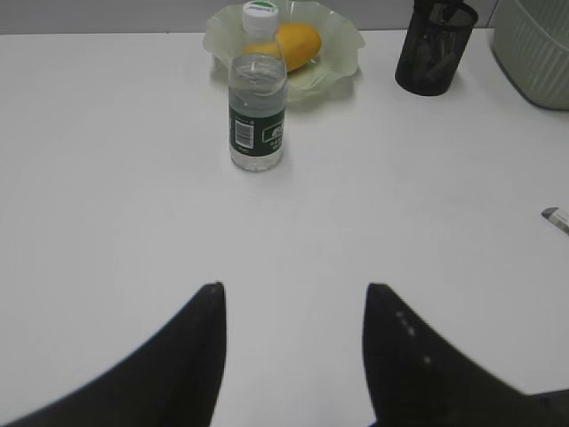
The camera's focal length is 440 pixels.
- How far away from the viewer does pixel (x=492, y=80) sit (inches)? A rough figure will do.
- I'd say 25 inches.
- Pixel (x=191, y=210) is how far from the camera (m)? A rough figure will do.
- 0.43 meters, roughly.
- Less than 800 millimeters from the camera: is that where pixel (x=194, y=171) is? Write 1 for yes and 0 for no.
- 1
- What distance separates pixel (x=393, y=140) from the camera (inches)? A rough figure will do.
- Looks like 21 inches.
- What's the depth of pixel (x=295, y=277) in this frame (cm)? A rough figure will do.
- Close to 38 centimeters.
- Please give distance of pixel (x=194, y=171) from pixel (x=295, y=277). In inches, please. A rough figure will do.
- approx 6 inches
